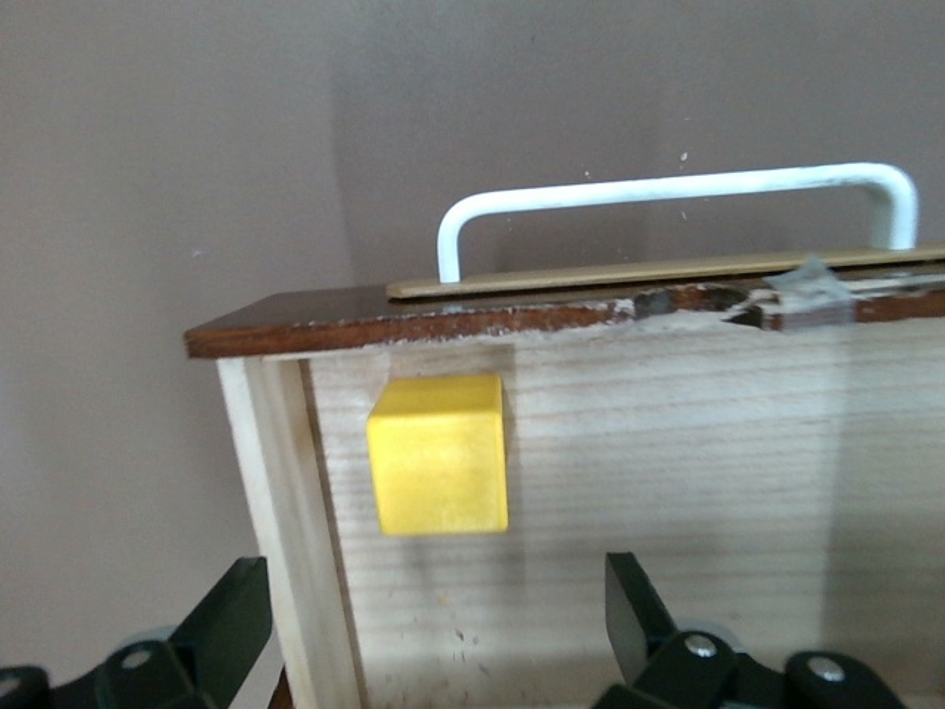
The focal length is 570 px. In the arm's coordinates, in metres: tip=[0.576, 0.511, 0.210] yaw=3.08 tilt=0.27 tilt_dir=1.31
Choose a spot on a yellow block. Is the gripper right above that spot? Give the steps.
Yellow block: at (434, 427)
Where the gripper would land: (450, 486)
Error right in the image ≈ -0.004 m
Error up in the image ≈ 0.022 m
Image right, in the arm's axes = (cos(yaw), sin(yaw)) = (cos(3.08), sin(3.08)) = (-0.998, 0.062)
Image up, in the arm's axes = (-sin(yaw), cos(yaw)) = (-0.062, -0.998)
Move = error right × image right + error up × image up = -0.004 × (-0.998, 0.062) + 0.022 × (-0.062, -0.998) = (0.003, -0.022) m
New position = tip + move = (0.576, 0.511) + (0.003, -0.022) = (0.579, 0.489) m
Length of the move = √(0.003² + (-0.022)²) = 0.022 m
Lined up (within 0.02 m)? 0.022 ≥ 0.02, so no
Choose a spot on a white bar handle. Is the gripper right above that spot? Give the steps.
White bar handle: at (891, 188)
Where the gripper would land: (450, 486)
Error right in the image ≈ 0.138 m
Error up in the image ≈ 0.099 m
Image right, in the arm's axes = (cos(yaw), sin(yaw)) = (cos(3.08), sin(3.08)) = (-0.998, 0.062)
Image up, in the arm's axes = (-sin(yaw), cos(yaw)) = (-0.062, -0.998)
Move = error right × image right + error up × image up = 0.138 × (-0.998, 0.062) + 0.099 × (-0.062, -0.998) = (-0.144, -0.090) m
New position = tip + move = (0.576, 0.511) + (-0.144, -0.090) = (0.432, 0.421) m
Length of the move = √((-0.144)² + (-0.090)²) = 0.170 m
Lined up (within 0.02 m)? 0.170 ≥ 0.02, so no
